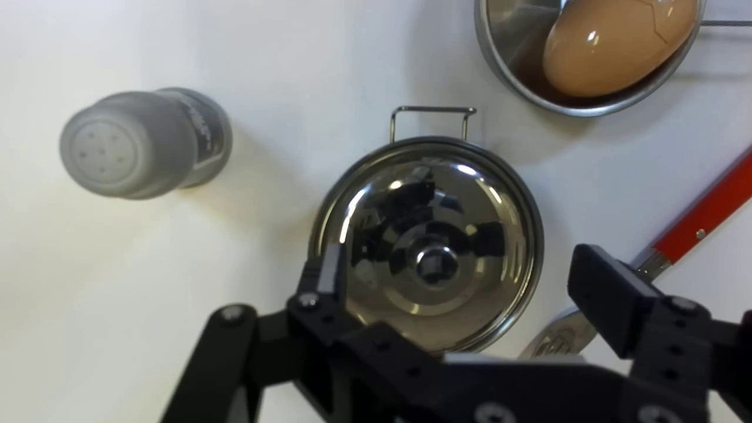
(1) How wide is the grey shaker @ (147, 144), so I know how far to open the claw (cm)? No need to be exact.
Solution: around 4 centimetres
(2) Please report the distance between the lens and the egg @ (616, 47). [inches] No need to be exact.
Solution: around 7 inches
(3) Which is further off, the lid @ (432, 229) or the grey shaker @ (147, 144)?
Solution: the lid
